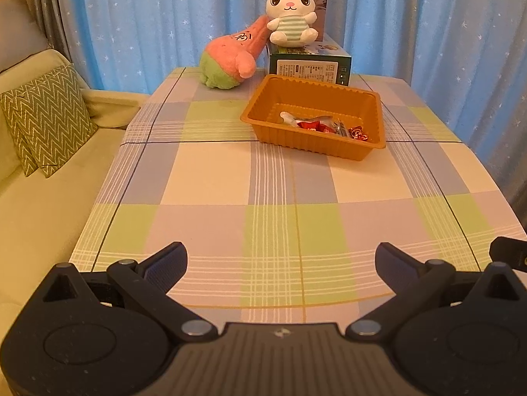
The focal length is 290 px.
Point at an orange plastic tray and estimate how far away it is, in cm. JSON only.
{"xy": [301, 97], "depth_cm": 67.6}
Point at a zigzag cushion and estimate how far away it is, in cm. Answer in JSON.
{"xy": [47, 111], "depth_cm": 88.1}
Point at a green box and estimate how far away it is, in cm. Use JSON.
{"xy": [322, 61], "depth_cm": 66.8}
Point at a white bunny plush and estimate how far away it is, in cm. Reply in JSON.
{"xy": [290, 6], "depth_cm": 61.8}
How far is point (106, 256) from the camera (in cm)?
35.6
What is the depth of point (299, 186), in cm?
49.9
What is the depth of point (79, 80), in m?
1.154
